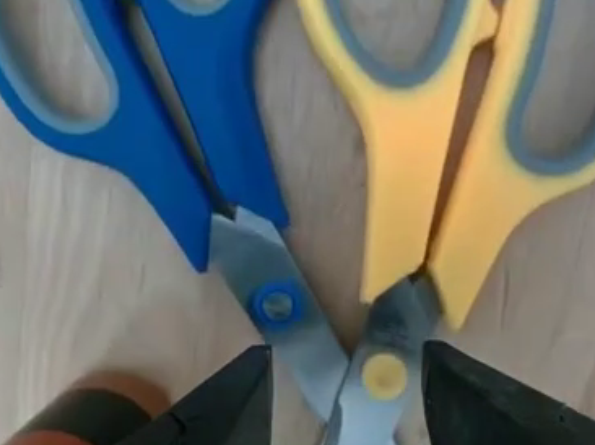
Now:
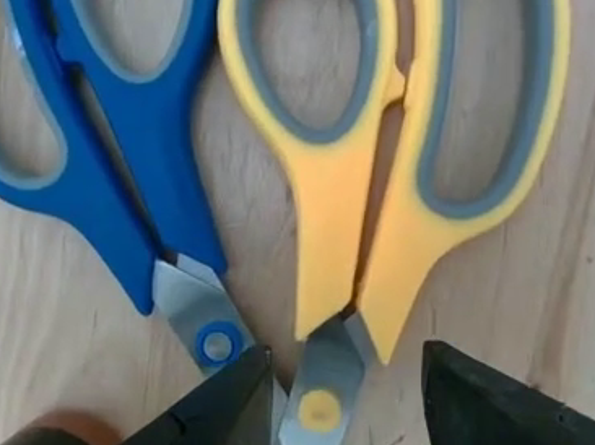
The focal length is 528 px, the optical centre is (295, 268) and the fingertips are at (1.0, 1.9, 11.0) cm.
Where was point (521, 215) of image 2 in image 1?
out of view
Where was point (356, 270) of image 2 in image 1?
[431, 228]
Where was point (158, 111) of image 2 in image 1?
[219, 47]
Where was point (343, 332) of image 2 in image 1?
[410, 297]
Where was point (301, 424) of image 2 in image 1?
[364, 390]
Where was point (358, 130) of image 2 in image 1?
[442, 73]
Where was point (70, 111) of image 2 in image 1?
[121, 45]
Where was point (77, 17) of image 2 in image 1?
out of view
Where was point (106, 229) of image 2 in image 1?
[158, 178]
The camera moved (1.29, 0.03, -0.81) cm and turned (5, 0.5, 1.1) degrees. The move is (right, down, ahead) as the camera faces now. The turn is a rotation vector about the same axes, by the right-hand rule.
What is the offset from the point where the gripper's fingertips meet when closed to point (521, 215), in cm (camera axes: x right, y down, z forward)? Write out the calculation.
Same point in image 1: out of view, so can't triangulate
Depth by eye ≈ 11.3 cm
Right of the camera = (x − centre x) × depth ÷ focal length = (521 − 295) × 11.3 ÷ 528 = 4.8 cm
Down from the camera = (y − centre y) × depth ÷ focal length = (215 − 268) × 11.3 ÷ 528 = -1.1 cm
Offset = (right, down, depth) − fingertips = (4.8, -1.1, 11.3) − (1.0, 1.9, 11.0) = (3.8, -3.0, 0.3) cm
Would the fingertips close on that exact spot? no
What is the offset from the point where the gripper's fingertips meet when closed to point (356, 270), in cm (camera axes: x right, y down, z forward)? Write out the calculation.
Same point in image 1: (431, 228)
Lens distortion: small
With the camera's turn undone = (431, 228) rotated by (-5, -0.5, -1.1) degrees = (425, 272)
Parallax in x = 425 − 356 = 69 px
Pixels from centre = 425 − 295 = 130 px
Depth = (focal length × move right − pixels from centre × move ahead) ÷ parallax = (528 × 1.29 − 130 × (-0.81)) ÷ 69 = (681.12 − (-105.3)) ÷ 69 = 786.42 ÷ 69 = 11.4 cm
Right of the camera = (x − centre x) × depth ÷ focal length = (356 − 295) × 11.4 ÷ 528 = 1.3 cm
Down from the camera = (y − centre y) × depth ÷ focal length = (270 − 268) × 11.4 ÷ 528 = 0.0 cm
Offset = (right, down, depth) − fingertips = (1.3, 0.0, 11.4) − (1.0, 1.9, 11.0) = (0.3, -1.9, 0.4) cm
Would the fingertips close on that exact spot? maybe
